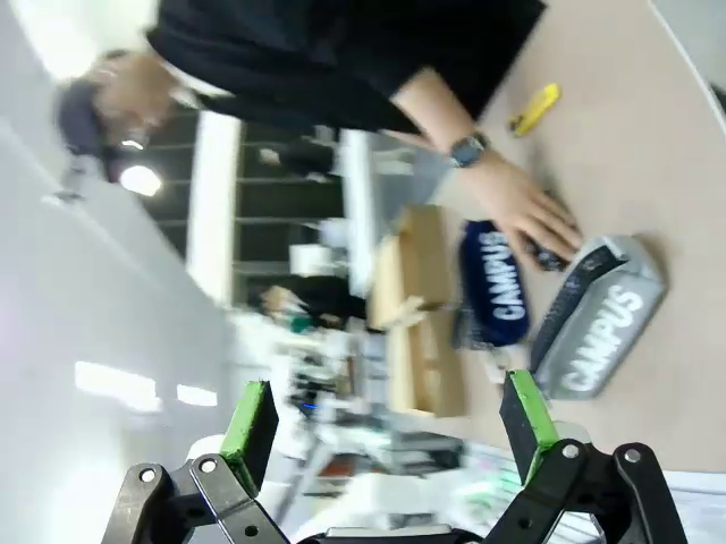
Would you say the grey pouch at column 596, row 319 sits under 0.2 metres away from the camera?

no

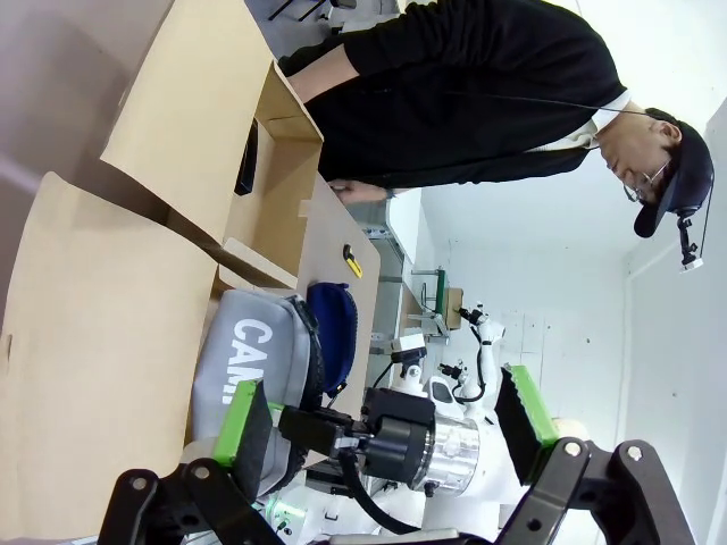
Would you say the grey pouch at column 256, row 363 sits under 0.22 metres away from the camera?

no

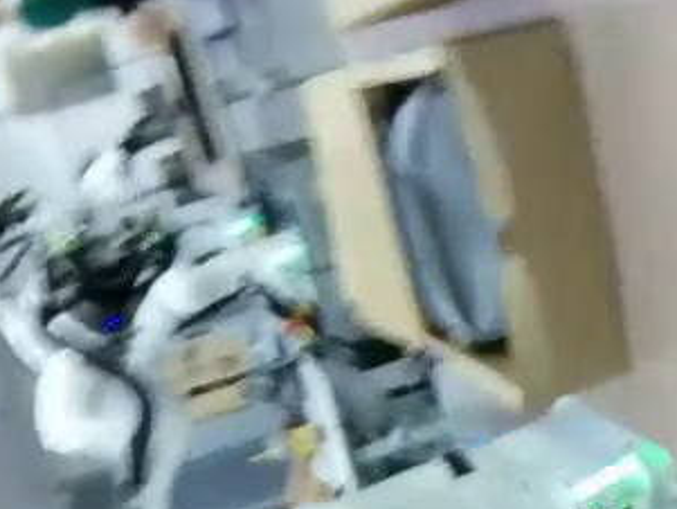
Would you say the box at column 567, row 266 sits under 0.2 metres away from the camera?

no

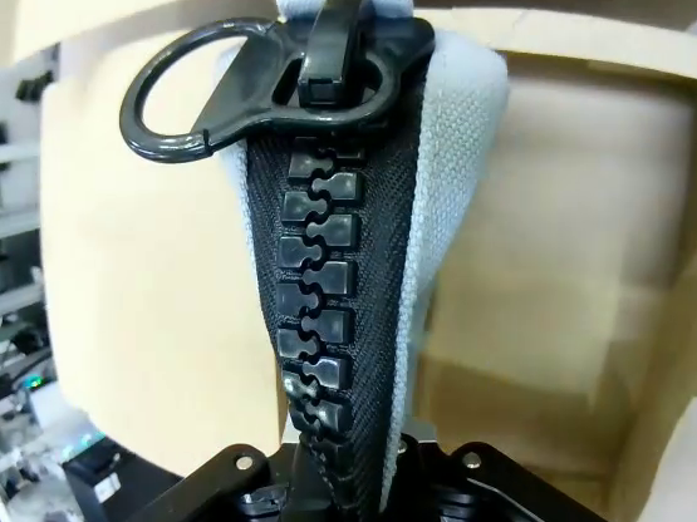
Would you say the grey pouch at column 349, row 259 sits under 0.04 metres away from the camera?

no

